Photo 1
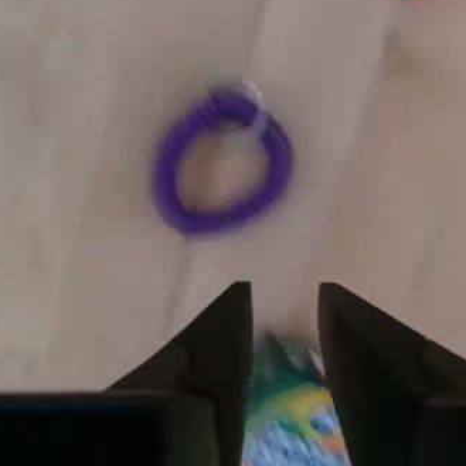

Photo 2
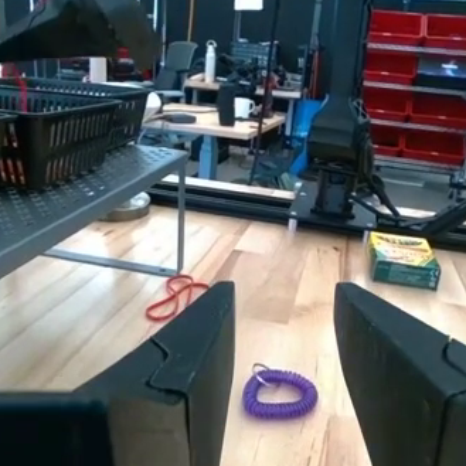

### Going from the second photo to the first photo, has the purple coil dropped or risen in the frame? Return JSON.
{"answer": "risen"}

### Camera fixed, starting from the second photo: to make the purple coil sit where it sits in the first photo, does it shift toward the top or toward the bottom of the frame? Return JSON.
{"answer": "toward the top"}

